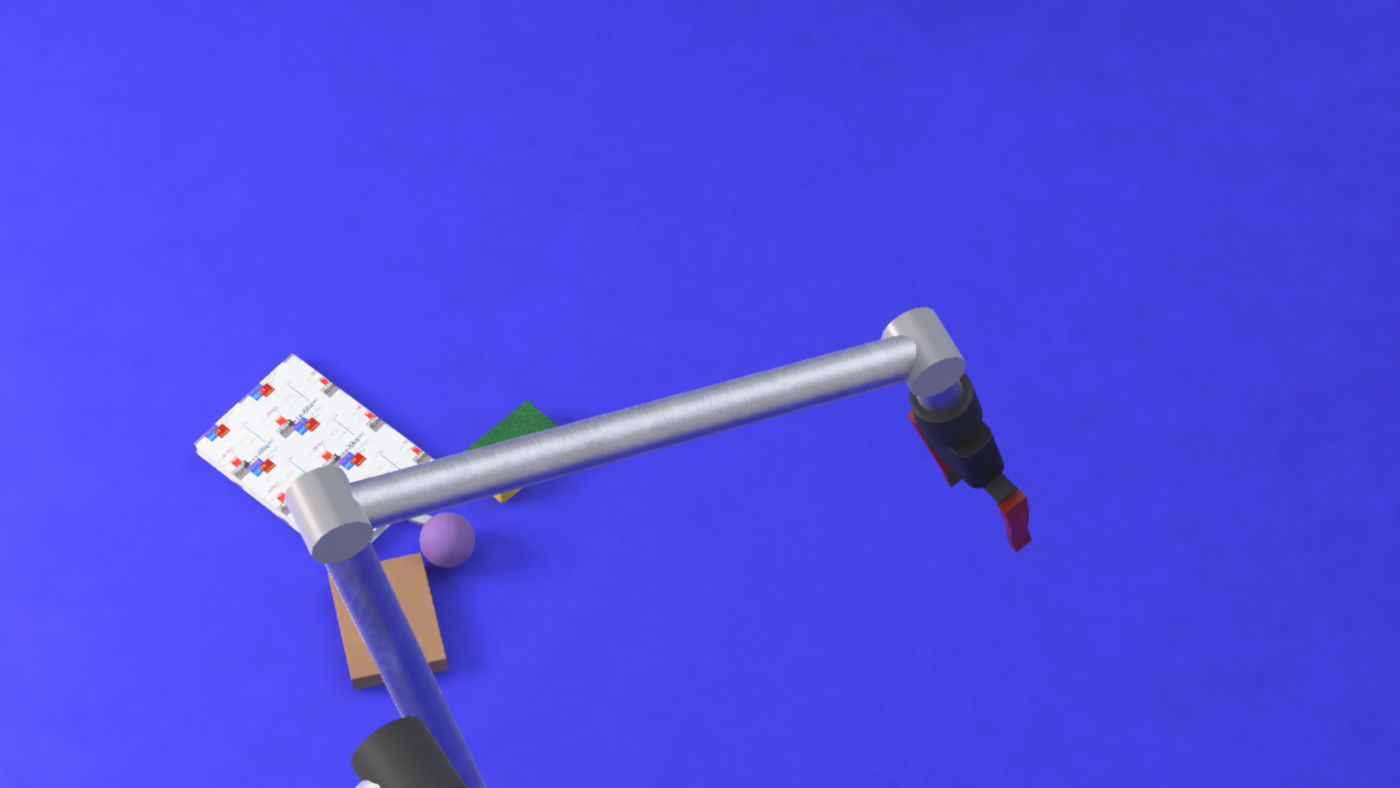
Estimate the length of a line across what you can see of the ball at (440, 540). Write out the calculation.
Real span ≈ 5.5 cm
Edges: (420, 540), (474, 540)
Span in pixels = 474 − 420 = 54 px
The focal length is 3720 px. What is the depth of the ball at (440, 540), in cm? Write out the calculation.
Depth = focal length × real span ÷ span in pixels = 3720 × 5.5 ÷ 54 = 378.9 cm
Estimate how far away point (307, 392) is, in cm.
391.5
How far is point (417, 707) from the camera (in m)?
3.193
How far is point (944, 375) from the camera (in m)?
3.173
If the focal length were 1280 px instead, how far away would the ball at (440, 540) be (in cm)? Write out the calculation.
Depth = focal length × real span ÷ span in pixels = 1280 × 5.5 ÷ 54 = 130.4 cm
